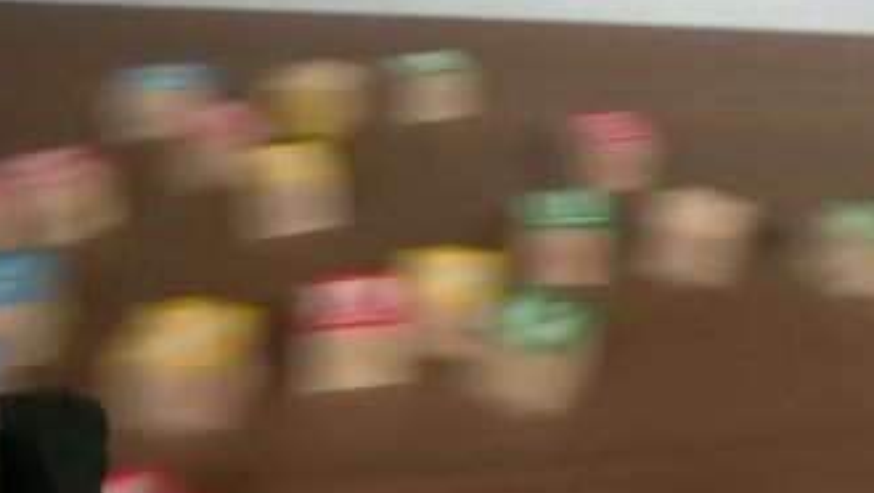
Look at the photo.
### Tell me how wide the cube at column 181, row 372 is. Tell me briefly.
Probably around 2.3 inches.

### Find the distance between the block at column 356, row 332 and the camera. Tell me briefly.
Roughly 12.0 inches from the viewpoint.

